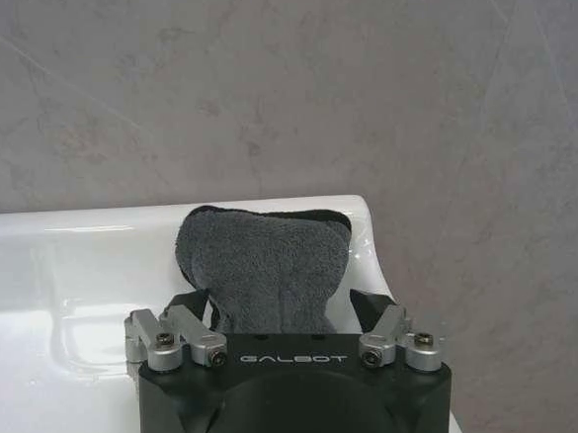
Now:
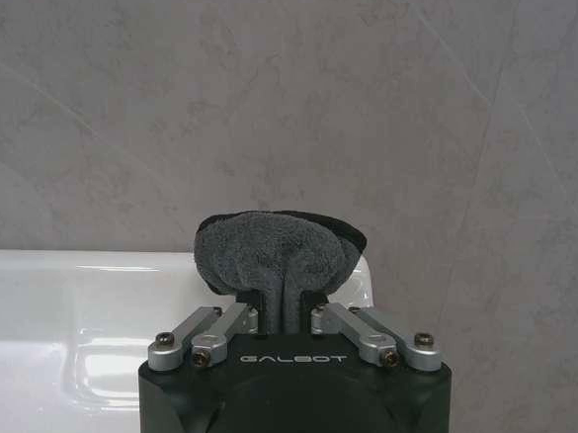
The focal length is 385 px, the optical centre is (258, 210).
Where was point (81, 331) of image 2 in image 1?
[65, 298]
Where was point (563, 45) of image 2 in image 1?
out of view
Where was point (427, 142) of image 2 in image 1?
[434, 68]
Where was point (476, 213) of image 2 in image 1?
[479, 143]
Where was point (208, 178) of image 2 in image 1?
[190, 120]
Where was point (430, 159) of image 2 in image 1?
[436, 87]
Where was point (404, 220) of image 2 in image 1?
[405, 156]
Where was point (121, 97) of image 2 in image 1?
[74, 25]
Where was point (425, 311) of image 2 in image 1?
[420, 247]
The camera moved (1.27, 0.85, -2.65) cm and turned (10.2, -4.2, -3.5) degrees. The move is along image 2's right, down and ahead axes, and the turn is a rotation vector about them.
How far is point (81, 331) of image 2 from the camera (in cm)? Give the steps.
Same point in image 1: (65, 298)
Lens distortion: small
Without the rotation = (65, 298) rotated by (-10.2, 4.2, 3.5) degrees = (83, 358)
Parallax in y = 358 − 331 = 27 px
Pixels from centre = 358 − 210 = 148 px
Depth = (focal length × move down − pixels from centre × move ahead) ÷ parallax = (385 × 0.85 − 148 × (-2.65)) ÷ 27 = (327.25 − (-392.2)) ÷ 27 = 719.45 ÷ 27 = 26.6 cm
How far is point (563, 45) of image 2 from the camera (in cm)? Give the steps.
Same point in image 1: out of view, so can't triangulate
Depth ≈ 23.8 cm
